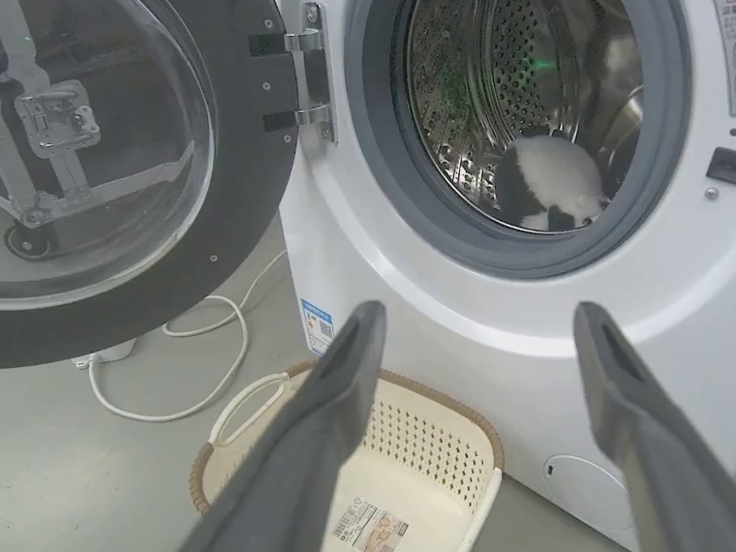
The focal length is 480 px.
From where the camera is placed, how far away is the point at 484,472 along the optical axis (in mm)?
533

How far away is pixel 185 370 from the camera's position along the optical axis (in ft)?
2.899

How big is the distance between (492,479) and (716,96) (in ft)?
1.275

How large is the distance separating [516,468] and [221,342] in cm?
59.0

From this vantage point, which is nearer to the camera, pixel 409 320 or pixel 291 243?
pixel 409 320

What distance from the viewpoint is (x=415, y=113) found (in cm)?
57.7

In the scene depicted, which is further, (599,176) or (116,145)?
(599,176)

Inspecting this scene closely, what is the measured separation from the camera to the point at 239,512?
6.5 centimetres

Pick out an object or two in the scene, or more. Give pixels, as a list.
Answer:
- white cord (239, 317)

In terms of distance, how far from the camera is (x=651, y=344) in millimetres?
359

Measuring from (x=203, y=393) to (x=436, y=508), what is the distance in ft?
1.420

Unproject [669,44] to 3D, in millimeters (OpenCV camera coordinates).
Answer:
(197, -155, 281)

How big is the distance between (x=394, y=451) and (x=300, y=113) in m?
0.446

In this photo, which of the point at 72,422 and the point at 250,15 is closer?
the point at 250,15

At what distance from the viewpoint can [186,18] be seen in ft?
1.459

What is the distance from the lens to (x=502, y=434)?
22.19 inches

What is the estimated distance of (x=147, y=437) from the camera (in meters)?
0.770

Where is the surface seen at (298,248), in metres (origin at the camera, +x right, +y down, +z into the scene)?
(-0.094, -0.038, 0.699)
